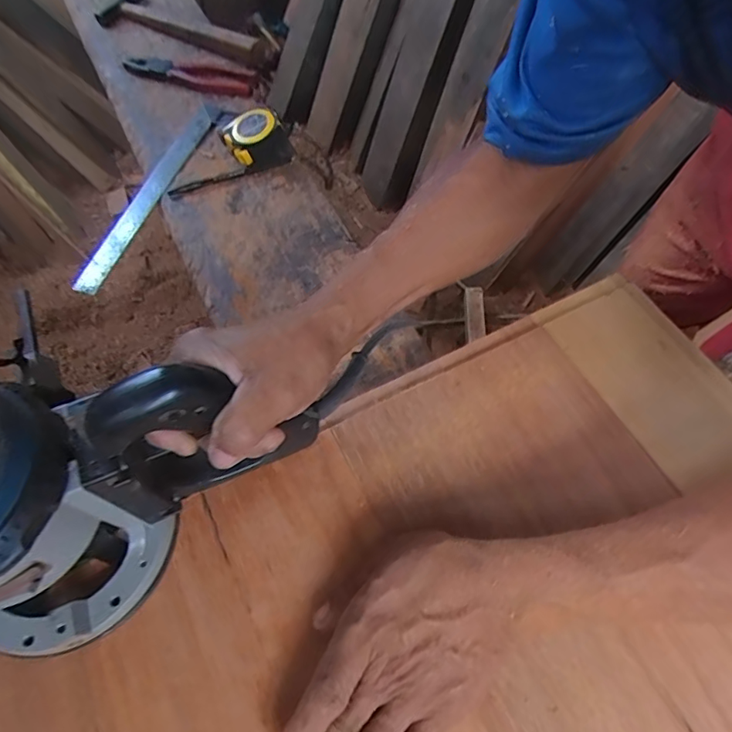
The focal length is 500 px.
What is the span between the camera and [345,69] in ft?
4.422

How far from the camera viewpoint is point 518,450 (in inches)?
15.43

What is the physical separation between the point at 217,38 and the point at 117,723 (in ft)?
2.714

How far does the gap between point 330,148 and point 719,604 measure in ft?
4.767

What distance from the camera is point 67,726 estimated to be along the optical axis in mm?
313

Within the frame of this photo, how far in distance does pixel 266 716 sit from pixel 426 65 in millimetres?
1203

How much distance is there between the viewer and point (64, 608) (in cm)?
31.9

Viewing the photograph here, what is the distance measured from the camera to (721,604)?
0.274 meters

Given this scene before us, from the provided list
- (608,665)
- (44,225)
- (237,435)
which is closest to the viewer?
(237,435)

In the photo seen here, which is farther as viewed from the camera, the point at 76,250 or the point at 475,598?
the point at 76,250

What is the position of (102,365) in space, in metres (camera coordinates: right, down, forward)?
(-0.435, -0.001, 0.832)

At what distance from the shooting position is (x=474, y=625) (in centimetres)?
29.9

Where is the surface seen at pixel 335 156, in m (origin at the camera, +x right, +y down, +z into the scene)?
(-0.088, -0.603, 1.452)

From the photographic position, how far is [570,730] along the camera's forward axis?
1.004 ft

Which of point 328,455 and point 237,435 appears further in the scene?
point 328,455

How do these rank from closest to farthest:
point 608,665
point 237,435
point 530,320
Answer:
point 237,435 < point 608,665 < point 530,320

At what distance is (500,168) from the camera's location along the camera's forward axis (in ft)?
1.233

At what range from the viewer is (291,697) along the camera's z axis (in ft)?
1.056

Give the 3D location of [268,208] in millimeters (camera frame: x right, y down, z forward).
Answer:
(-114, -184, 590)

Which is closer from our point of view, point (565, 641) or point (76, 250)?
point (565, 641)

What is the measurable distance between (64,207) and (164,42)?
25.48 inches

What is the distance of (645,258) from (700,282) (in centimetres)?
7.4

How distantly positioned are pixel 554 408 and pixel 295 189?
0.394 meters
